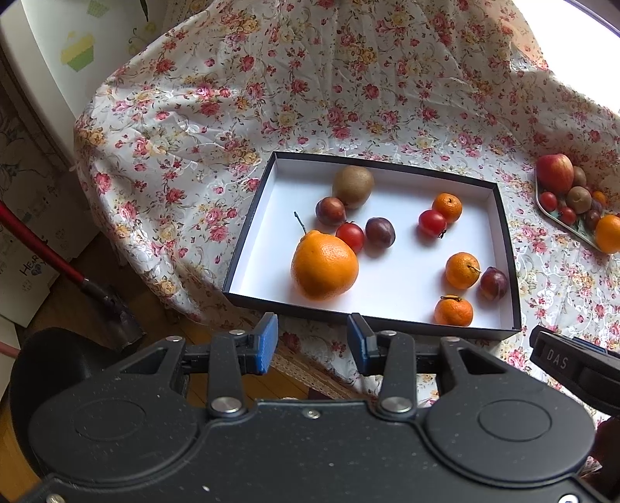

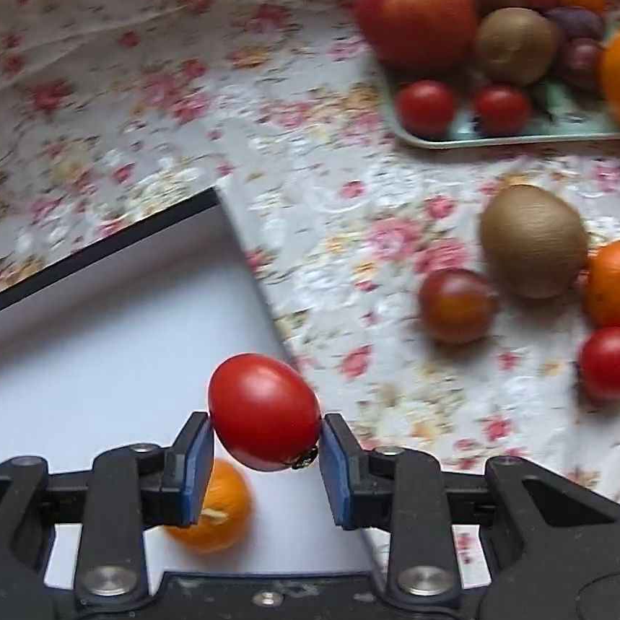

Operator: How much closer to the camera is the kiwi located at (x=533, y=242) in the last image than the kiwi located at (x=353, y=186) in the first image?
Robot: 12.3 cm.
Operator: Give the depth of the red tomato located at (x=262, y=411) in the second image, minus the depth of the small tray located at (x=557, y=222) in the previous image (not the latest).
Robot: -22.0 cm.
